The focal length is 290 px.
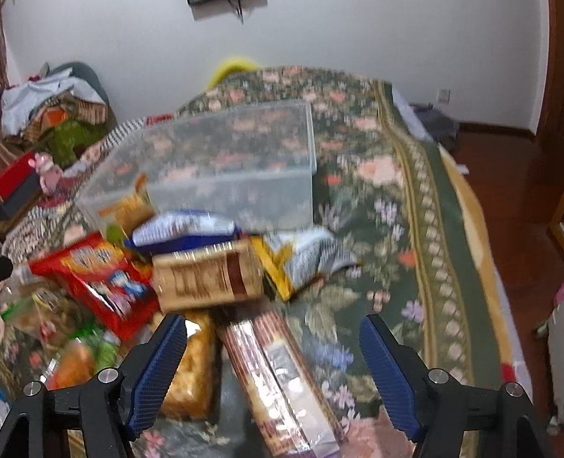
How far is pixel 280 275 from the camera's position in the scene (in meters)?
0.229

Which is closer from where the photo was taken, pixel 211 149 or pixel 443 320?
pixel 443 320

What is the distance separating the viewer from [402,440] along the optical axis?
0.133 metres

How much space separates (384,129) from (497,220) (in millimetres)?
974

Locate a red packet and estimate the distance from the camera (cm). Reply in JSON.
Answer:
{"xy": [99, 278], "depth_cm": 18.8}

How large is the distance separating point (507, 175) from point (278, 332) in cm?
175.8

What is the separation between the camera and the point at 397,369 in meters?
0.071

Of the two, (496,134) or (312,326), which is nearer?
(312,326)

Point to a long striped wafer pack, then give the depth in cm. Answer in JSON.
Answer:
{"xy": [279, 384], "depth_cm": 15.4}

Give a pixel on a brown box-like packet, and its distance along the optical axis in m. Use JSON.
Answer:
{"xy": [210, 280], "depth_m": 0.185}

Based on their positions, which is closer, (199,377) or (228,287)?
(199,377)

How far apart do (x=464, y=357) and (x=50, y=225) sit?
1016mm

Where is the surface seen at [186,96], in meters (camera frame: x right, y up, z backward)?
(-0.576, 0.831, -1.567)

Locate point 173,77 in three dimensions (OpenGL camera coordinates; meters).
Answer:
(-0.642, 0.933, -1.477)

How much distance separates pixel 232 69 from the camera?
1.463 meters

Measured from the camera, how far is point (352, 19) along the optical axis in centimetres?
123.0

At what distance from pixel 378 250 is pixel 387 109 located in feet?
1.570

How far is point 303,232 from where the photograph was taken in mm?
239

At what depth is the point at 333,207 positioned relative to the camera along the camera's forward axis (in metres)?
0.292

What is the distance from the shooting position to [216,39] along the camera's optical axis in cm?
133.0
